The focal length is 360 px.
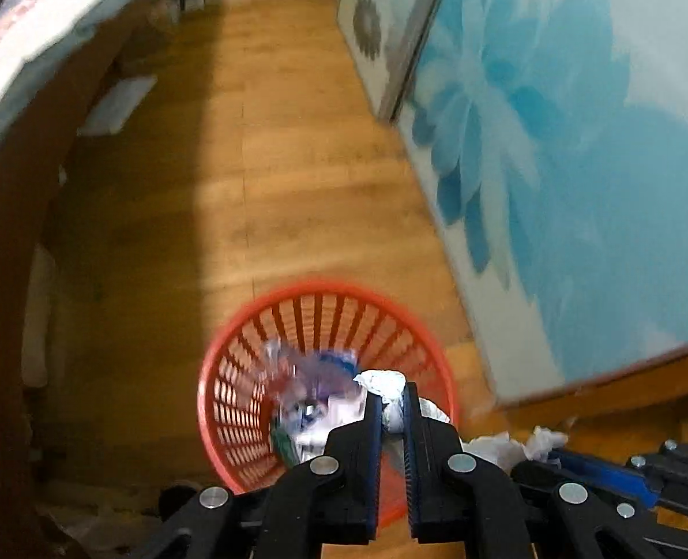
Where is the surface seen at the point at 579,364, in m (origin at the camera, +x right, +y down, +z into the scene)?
(0.298, 0.103, 0.368)

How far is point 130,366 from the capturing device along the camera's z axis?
54.2 centimetres

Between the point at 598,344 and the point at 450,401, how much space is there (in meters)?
0.199

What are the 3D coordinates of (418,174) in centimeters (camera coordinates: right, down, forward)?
(16.5, -24.1, 77.0)

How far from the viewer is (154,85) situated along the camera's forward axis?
86.7 cm

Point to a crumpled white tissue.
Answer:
[382, 382]

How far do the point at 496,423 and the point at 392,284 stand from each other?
0.328 m

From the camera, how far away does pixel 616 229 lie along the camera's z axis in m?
0.293

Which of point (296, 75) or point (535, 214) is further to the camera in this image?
point (296, 75)

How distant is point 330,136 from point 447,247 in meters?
0.393

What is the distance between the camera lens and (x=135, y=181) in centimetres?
70.7

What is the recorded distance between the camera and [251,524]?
6.0cm

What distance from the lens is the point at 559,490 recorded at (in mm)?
54

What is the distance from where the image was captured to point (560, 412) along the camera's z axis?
0.423m

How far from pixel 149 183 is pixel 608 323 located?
887 mm

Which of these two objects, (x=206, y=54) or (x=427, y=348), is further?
(x=206, y=54)

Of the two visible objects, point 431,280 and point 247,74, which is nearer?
point 431,280

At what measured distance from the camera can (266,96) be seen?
0.862m

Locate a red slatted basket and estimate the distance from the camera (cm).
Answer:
(309, 292), 38.1 cm
